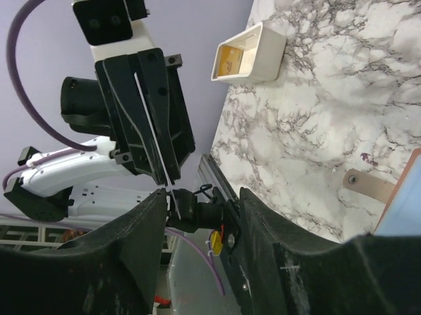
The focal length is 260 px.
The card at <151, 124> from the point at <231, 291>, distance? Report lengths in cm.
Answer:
46.4
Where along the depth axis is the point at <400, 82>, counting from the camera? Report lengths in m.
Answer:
0.265
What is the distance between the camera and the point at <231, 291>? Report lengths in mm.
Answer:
538
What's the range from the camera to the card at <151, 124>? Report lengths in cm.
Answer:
19.7
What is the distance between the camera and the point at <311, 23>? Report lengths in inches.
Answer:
16.6
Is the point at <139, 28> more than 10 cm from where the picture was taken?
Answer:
Yes.
